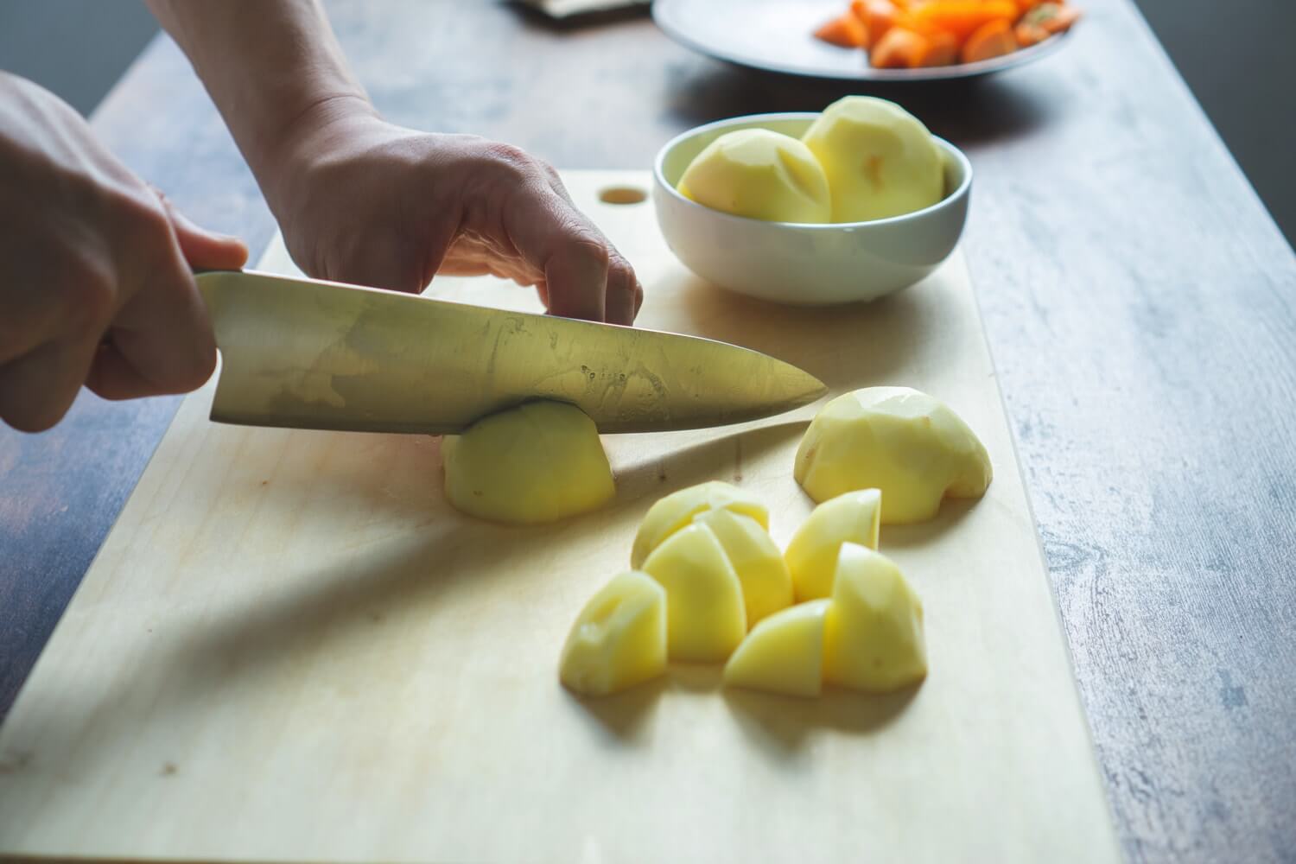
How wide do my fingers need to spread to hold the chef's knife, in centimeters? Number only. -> 4.0
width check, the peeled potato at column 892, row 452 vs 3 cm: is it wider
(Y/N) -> Y
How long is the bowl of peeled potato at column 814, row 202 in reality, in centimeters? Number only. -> 11.4
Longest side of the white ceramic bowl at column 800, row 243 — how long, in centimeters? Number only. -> 11.0
